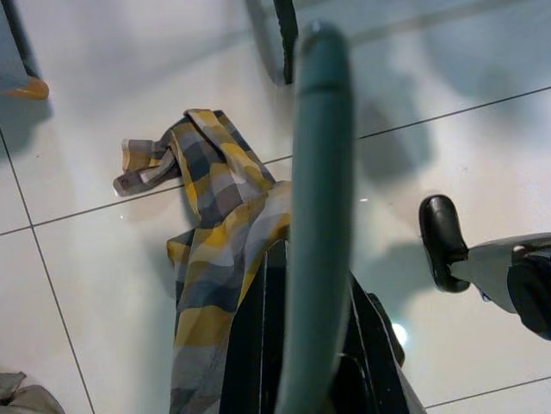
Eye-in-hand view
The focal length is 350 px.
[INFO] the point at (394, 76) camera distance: 65.3 cm
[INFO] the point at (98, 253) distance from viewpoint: 67.5 cm
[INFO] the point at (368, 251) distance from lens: 67.5 cm
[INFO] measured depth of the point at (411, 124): 65.9 cm
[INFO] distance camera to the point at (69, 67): 65.2 cm
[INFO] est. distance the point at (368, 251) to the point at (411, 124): 25.6 cm
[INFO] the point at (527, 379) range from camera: 69.6 cm
